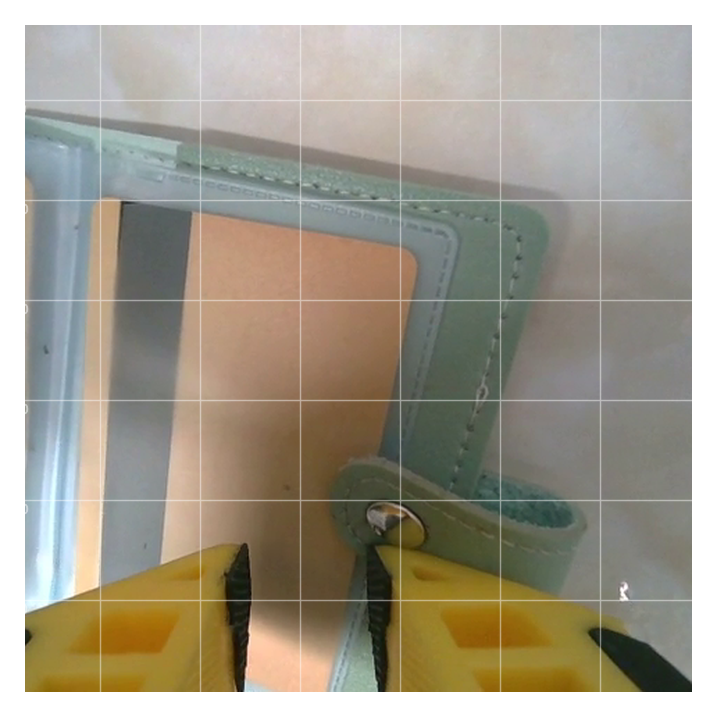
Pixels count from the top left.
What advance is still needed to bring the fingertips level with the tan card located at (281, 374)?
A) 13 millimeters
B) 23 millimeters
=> A) 13 millimeters
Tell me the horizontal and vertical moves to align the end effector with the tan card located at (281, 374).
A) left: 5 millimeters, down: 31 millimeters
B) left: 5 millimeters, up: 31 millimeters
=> B) left: 5 millimeters, up: 31 millimeters
